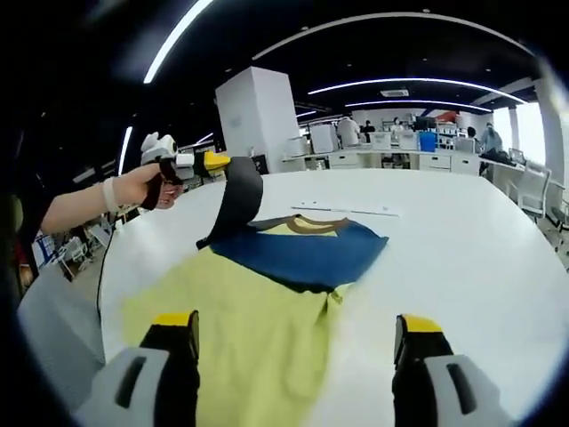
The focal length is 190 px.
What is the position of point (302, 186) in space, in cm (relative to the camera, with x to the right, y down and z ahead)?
(3.6, -17.2, 77.2)

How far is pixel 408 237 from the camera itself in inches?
11.25

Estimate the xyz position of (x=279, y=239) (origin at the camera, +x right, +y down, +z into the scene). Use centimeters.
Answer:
(-2.8, 2.4, 36.4)

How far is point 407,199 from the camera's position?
446mm

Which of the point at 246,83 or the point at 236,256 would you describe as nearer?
the point at 236,256

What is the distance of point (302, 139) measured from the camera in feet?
8.291

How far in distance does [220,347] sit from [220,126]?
387.6cm

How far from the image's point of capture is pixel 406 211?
38.2 cm

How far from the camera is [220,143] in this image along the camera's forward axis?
10.723 feet

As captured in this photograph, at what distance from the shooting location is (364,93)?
4.742m

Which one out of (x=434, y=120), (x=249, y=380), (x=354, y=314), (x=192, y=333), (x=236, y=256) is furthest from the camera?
(x=434, y=120)

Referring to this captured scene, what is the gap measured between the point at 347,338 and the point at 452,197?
20.81 inches

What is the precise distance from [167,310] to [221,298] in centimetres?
9.8

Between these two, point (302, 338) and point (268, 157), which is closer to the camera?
point (302, 338)

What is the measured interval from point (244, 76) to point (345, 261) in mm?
3373

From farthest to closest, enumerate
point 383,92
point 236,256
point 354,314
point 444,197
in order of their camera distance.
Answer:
point 383,92 > point 444,197 > point 236,256 > point 354,314

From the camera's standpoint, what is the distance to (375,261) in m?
0.255

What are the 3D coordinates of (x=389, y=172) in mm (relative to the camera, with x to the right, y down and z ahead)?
(453, -262, 778)

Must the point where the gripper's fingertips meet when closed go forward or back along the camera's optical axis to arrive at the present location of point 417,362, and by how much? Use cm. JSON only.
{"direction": "back", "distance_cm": 7.8}

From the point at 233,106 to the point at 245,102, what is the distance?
30.9 cm

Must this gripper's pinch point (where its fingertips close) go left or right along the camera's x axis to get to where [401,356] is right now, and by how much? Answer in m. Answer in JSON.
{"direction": "right", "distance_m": 0.041}

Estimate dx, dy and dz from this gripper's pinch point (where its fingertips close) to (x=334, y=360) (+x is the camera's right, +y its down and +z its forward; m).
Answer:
(0.025, 0.065, 0.008)

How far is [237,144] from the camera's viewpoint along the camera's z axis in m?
2.948

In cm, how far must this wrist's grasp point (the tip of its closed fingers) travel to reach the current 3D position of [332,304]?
7.1

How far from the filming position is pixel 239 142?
9.558 feet

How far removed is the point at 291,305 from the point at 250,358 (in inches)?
3.11

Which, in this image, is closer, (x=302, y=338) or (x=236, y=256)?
(x=302, y=338)
